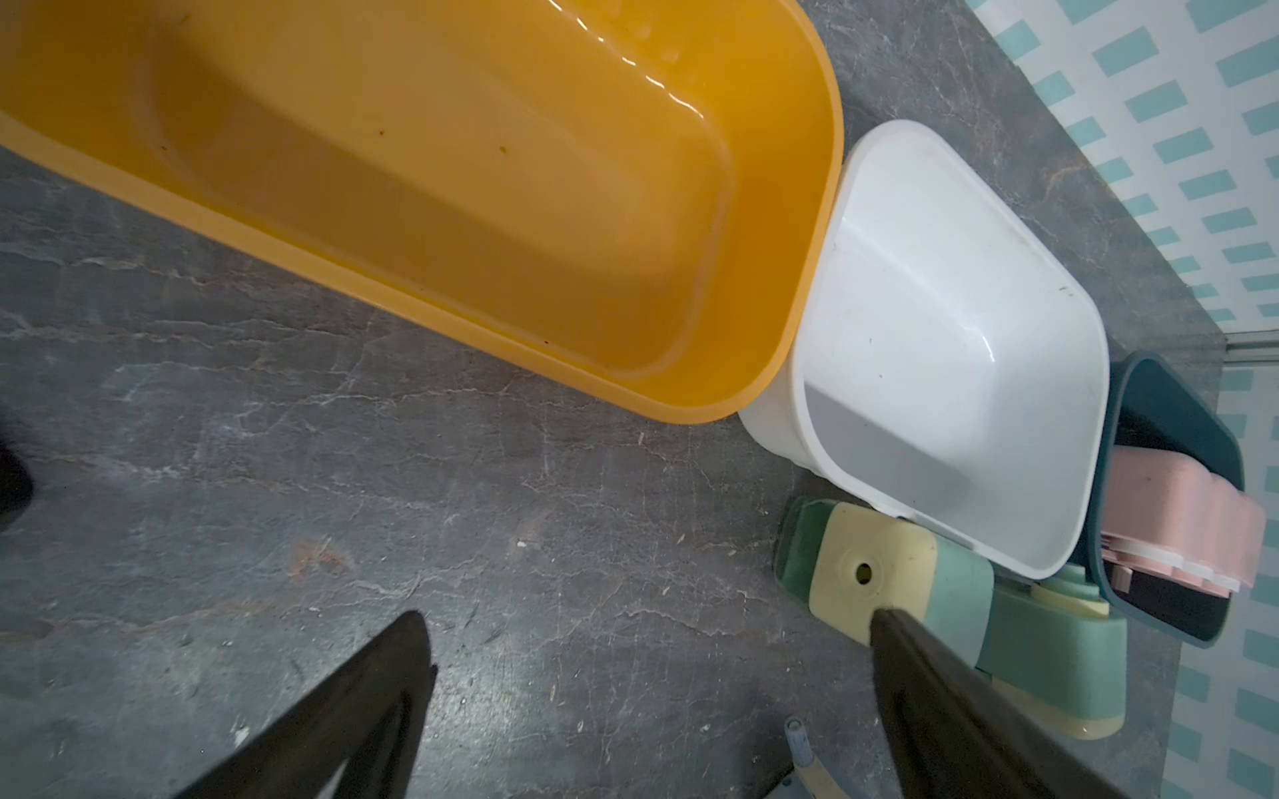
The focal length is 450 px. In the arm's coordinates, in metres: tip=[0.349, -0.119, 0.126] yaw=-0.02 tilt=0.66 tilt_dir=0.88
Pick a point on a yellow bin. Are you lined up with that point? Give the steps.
Yellow bin: at (557, 176)
Spot straight below the gripper: (534, 519)
Offset right in the picture ≈ 0.008 m
Offset up in the picture ≈ 0.141 m
Picture right, in the arm's axes = (cos(yaw), sin(yaw)) = (cos(-0.02), sin(-0.02)) = (1.000, -0.020)
Picture up, in the arm's axes = (-sin(yaw), cos(yaw)) = (0.020, 1.000)
Move = offset right · picture right + offset up · picture up = 0.008 · (1.000, -0.020) + 0.141 · (0.020, 1.000) = (0.011, 0.141) m
Goal = tip + move = (0.349, -0.119) + (0.011, 0.141) = (0.360, 0.022) m
Distance to move = √(0.011² + 0.141²) = 0.141 m
Lined up (within 0.02 m)? 0.141 ≥ 0.02, so no
